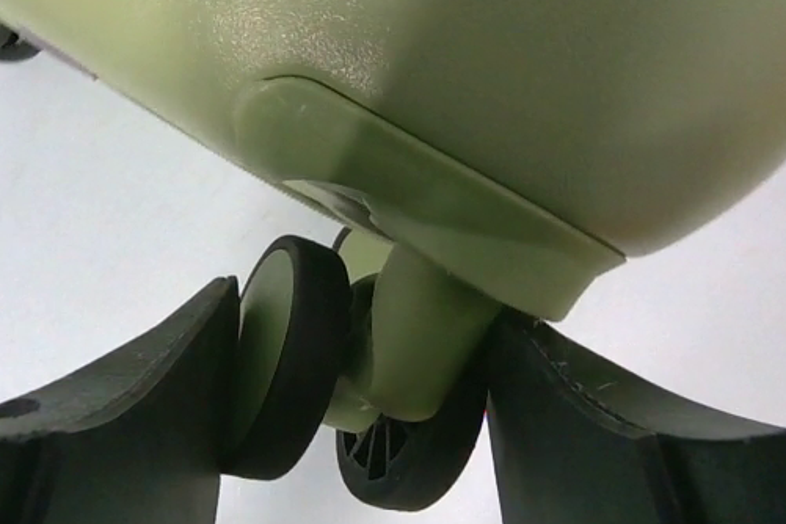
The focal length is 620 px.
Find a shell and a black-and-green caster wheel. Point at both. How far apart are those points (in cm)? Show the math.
Shell: at (485, 0), depth: about 8.0 cm
Black-and-green caster wheel: at (287, 349), depth: about 11.8 cm
Offset across the image: about 6.1 cm
Depth offset = 11.8 - 8.0 = 3.8 cm
Total distance = sqrt(offset across the image^2 + depth offset^2) = sqrt(6.1^2 + 3.8^2) = 7.2 cm
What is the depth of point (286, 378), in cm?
11.8
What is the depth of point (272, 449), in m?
0.12
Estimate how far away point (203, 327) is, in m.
0.11
